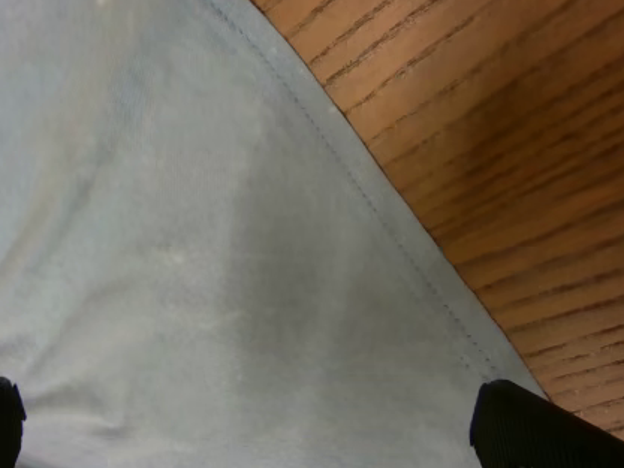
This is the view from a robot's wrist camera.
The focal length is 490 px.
I'm trying to figure out if the point at (11, 325) or the point at (500, 413) is closer to the camera. Which? -> the point at (500, 413)
I'm trying to figure out if the point at (487, 398) or the point at (115, 219) is closer to the camera. Which? -> the point at (487, 398)
I'm trying to figure out if the point at (187, 228) or the point at (331, 21) is closer to the camera. Which? -> the point at (331, 21)
So how far away from us is the point at (355, 115) in this picture? -> about 155 millimetres
How far are the point at (355, 115) and the point at (487, 398) from each other? -> about 92 millimetres
